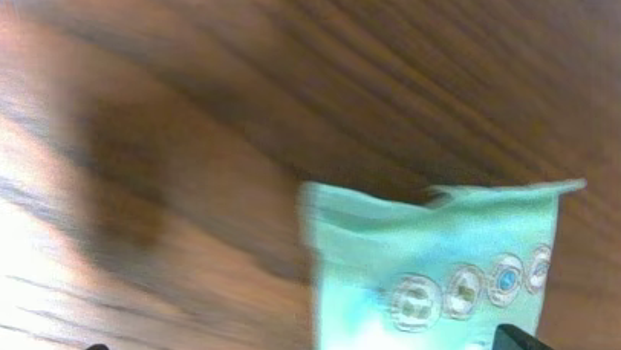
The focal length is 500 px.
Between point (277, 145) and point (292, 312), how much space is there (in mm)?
49

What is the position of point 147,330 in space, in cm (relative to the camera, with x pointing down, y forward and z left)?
(4.0, 12.4, 4.2)

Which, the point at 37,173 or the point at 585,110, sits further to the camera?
the point at 585,110

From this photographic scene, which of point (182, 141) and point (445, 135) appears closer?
point (182, 141)

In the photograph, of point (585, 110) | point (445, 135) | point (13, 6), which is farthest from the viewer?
point (585, 110)

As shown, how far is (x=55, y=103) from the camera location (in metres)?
0.10

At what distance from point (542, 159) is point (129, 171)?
0.13 metres

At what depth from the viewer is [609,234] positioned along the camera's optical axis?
7.64 inches

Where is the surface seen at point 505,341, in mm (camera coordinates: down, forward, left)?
(30, 90, -35)

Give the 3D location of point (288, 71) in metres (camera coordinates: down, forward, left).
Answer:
(-0.025, 0.123, 0.006)

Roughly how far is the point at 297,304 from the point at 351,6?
0.08 meters

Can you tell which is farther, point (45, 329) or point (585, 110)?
point (585, 110)

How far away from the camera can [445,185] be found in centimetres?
15.3

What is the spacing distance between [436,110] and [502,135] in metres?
0.03

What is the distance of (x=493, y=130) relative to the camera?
0.16 metres

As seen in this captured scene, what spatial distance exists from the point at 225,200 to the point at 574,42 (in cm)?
12.1

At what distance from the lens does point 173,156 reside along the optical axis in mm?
116

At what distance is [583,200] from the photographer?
7.19 inches

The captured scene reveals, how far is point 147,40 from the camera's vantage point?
0.11 metres

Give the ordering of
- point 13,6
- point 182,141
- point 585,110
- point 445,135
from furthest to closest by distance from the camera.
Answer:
point 585,110, point 445,135, point 182,141, point 13,6

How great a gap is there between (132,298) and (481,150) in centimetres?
11.0

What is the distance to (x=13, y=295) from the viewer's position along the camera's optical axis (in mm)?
108

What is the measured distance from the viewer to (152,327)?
0.12m
